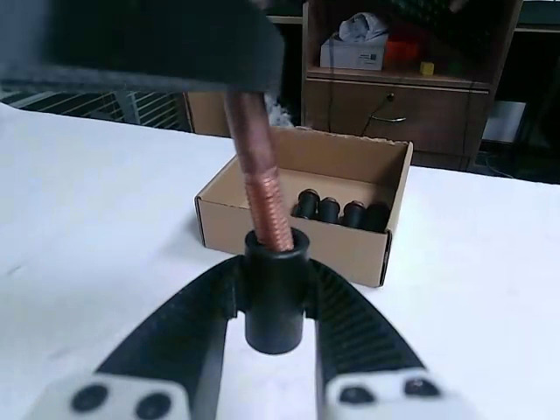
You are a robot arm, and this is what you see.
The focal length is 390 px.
> Estimate the real-world distance between the spot at pixel 207,315 and the spot at pixel 545,21.
about 1.420 m
> Which one is less deep in the scene, the spot at pixel 427,164 or the spot at pixel 88,265?
the spot at pixel 88,265
> Need the closer of the spot at pixel 311,380 and the spot at pixel 545,21 to the camera.
the spot at pixel 311,380
> From the camera, how far is the spot at pixel 106,399?
about 0.074 m
> What's the z-distance of the spot at pixel 210,321 from the camera?
about 0.103 m
